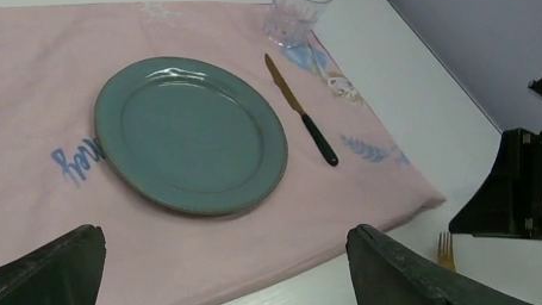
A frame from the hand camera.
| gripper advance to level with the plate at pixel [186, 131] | 11.4 inches |
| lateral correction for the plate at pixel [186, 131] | Left: 2.3 inches |
